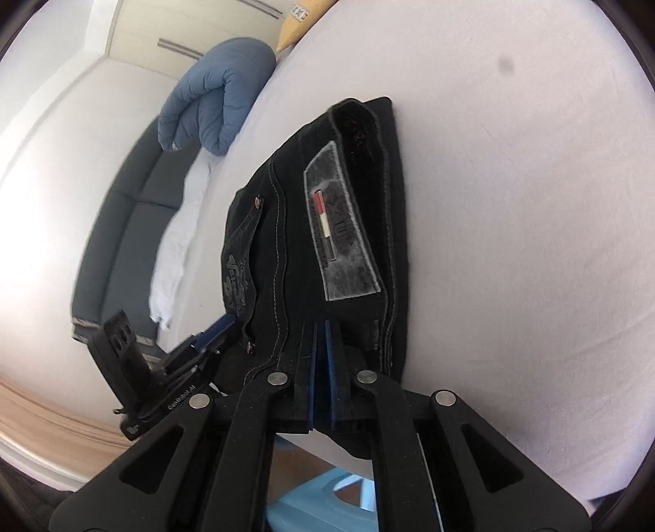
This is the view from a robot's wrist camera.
Operator: What distance is pixel <108, 228> from the camera at, in cm?
Robot: 137.0cm
Operator: Which is nearer in depth, pixel <171, 243> or pixel <427, 159>?
Robot: pixel <427, 159>
Operator: I'd like to know which is nearer the camera: pixel <315, 109> or pixel <175, 98>.
Robot: pixel <315, 109>
Operator: Note to self: check how much farther pixel <215, 159> is from the camera than pixel <340, 48>. In cm, please.
Robot: 97.7cm
Operator: What is the direct line distance between pixel <340, 48> and pixel <171, 243>, in cm?
Robot: 124.3cm
Operator: Between pixel <215, 159> and pixel <427, 159>, how far is it, in cm?
Robot: 144.5cm
Operator: From pixel <175, 98>, how far is pixel <108, 228>, in cm?
Robot: 118.5cm
